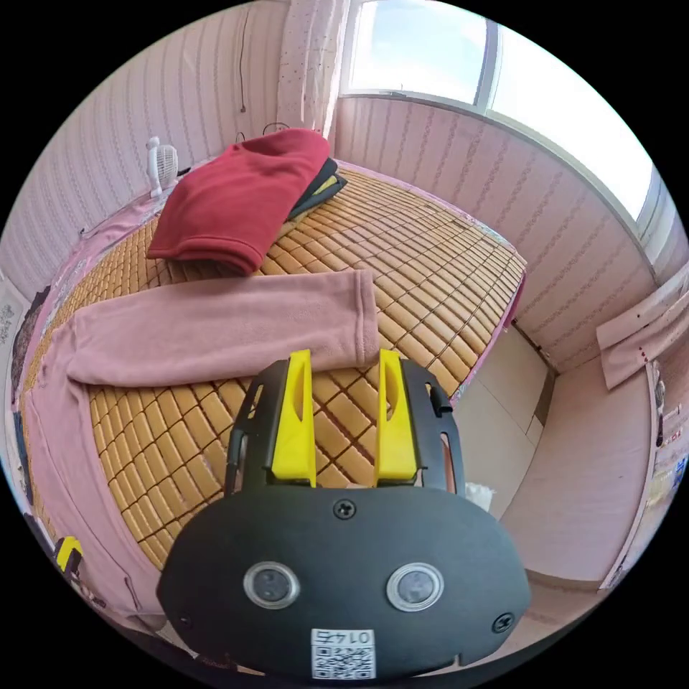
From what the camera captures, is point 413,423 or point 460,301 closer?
point 413,423

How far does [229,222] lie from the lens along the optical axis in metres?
0.18

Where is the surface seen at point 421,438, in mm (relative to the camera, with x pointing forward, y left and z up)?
(68, -28, -32)

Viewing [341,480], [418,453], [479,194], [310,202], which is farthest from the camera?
[479,194]

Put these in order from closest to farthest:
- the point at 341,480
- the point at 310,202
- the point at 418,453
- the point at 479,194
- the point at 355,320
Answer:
1. the point at 418,453
2. the point at 341,480
3. the point at 355,320
4. the point at 310,202
5. the point at 479,194

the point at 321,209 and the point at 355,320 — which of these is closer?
the point at 355,320

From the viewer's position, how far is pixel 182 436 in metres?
0.14

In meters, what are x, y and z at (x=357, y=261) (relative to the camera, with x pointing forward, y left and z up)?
(0.255, -0.015, 0.121)

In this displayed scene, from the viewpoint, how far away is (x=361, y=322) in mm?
192

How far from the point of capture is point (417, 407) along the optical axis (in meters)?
0.08

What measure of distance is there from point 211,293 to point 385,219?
31.4 cm

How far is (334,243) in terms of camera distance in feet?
0.89

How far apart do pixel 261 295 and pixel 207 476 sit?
192mm

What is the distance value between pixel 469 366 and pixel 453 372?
0.03 meters

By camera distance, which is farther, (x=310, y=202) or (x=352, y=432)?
(x=310, y=202)

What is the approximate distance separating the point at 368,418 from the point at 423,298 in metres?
0.16

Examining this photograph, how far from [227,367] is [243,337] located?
35 mm

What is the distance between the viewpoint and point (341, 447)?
154 millimetres

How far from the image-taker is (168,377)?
158 millimetres

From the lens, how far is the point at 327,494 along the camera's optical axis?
0.05 metres

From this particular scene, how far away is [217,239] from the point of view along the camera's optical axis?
17.9cm

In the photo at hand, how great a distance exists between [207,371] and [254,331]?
0.06 m

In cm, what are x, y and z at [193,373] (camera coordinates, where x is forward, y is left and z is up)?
(16.4, 14.9, -2.1)
